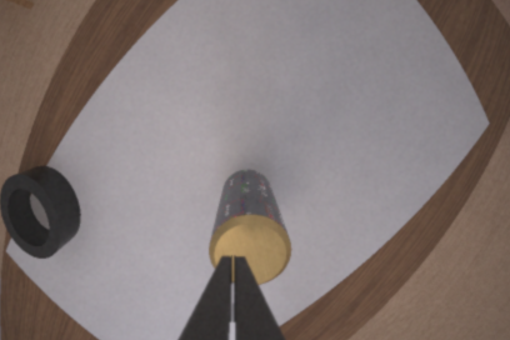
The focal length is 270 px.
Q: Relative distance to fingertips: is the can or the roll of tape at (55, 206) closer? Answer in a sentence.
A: The can sits closer.
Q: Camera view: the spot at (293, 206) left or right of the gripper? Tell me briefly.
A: Hmm, right.
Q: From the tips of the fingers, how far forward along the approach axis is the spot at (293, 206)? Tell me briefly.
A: Looks like 17.4cm.
